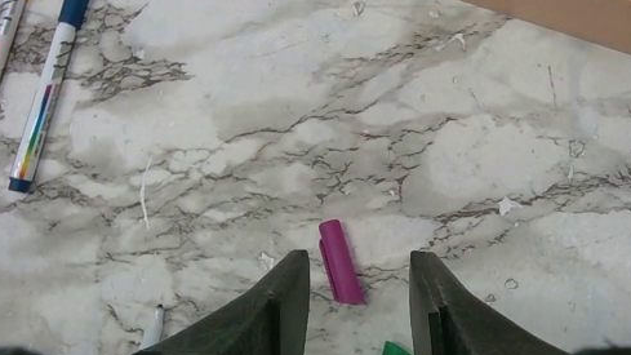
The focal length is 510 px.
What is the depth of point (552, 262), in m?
0.24
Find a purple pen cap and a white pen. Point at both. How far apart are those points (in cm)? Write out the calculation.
Purple pen cap: pixel (342, 274), depth ~ 24.1 cm
White pen: pixel (155, 324), depth ~ 26.3 cm
Difference in the image plane ~ 10.4 cm
Depth difference = 26.3 - 24.1 = 2.2 cm
Total distance = sqrt(difference in the image plane**2 + depth difference**2) = sqrt(10.4**2 + 2.2**2) = 10.6 cm
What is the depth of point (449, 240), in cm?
24.6
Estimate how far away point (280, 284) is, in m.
0.11
